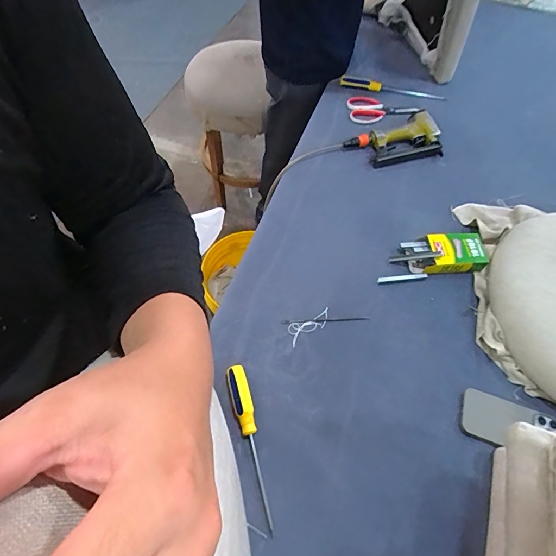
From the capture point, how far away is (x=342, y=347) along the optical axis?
71.8cm

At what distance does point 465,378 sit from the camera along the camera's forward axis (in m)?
0.69

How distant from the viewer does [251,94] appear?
137.0 centimetres

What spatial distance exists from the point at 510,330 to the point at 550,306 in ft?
0.26

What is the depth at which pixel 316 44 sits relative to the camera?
1.07 meters

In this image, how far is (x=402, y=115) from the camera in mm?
1026

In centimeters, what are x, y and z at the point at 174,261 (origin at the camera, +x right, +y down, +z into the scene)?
(-7.9, -1.2, 29.3)

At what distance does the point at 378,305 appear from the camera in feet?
2.49

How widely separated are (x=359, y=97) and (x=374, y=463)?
3.019ft

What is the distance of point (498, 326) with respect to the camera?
70.3 cm

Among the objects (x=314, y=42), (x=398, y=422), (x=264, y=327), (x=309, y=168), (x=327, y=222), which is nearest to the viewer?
(x=398, y=422)

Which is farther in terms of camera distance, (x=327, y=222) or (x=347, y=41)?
(x=347, y=41)

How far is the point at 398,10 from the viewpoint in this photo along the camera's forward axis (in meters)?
1.26

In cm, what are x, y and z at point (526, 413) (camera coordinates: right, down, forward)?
(42.0, 22.9, 64.8)

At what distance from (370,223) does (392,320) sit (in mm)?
243

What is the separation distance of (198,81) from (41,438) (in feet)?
5.08

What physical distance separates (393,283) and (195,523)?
699 mm

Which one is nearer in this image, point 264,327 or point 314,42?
point 264,327

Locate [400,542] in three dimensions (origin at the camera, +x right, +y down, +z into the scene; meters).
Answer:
(0.177, 0.381, 0.552)

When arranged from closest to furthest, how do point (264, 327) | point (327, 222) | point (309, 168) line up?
point (264, 327) < point (327, 222) < point (309, 168)

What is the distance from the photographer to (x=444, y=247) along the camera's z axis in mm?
785

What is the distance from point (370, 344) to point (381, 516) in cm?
27.7
